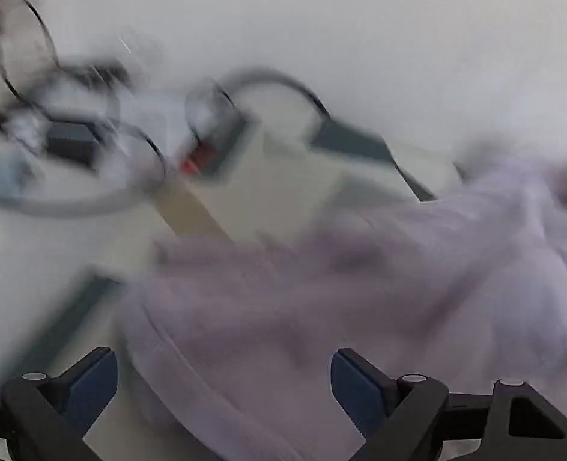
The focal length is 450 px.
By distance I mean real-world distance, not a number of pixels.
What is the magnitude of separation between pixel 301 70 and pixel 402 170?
16.6cm

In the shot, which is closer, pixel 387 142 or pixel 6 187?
pixel 6 187

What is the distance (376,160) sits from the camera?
0.490 m

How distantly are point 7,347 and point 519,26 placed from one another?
55.9 cm

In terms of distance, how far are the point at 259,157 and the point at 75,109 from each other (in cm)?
22.6

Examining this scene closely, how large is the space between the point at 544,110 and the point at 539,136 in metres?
0.034

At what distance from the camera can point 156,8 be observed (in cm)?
50.1

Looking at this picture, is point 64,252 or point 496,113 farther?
point 496,113

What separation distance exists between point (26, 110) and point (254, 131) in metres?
0.264

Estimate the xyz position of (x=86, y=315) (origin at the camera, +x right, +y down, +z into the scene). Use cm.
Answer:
(-12.6, 5.5, 26.6)

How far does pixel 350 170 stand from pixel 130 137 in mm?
233

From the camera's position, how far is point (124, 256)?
0.315 meters

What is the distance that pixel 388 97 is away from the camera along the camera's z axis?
50.5cm

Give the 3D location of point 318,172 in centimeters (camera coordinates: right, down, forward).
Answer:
(3.6, -5.8, 45.4)

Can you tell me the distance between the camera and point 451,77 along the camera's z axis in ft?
1.547

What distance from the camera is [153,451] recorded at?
0.695 ft

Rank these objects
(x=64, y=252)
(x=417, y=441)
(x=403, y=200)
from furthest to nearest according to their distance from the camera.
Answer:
(x=403, y=200) → (x=64, y=252) → (x=417, y=441)

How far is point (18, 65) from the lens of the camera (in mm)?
500

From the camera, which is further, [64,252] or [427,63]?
[427,63]

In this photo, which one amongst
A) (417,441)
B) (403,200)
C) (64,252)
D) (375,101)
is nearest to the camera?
(417,441)

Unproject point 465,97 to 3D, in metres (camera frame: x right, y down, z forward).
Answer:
(0.215, -0.154, 0.479)

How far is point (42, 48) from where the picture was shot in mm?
518

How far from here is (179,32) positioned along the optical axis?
516 mm
